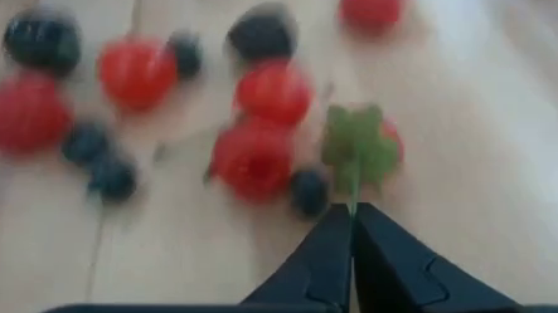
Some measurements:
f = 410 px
**Question:** Looking at a see-through print of this image from the printed side, is the red raspberry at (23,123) to the left or right of the glossy red cherry tomato at (135,60)?
**Answer:** left

**Question:** Compared with the left side of the image, does the right side show more or less of the glossy red cherry tomato at (135,60)?
**Answer:** less

**Question:** If the picture were flipped upside down, would the glossy red cherry tomato at (135,60) be above the red raspberry?
**Answer:** no

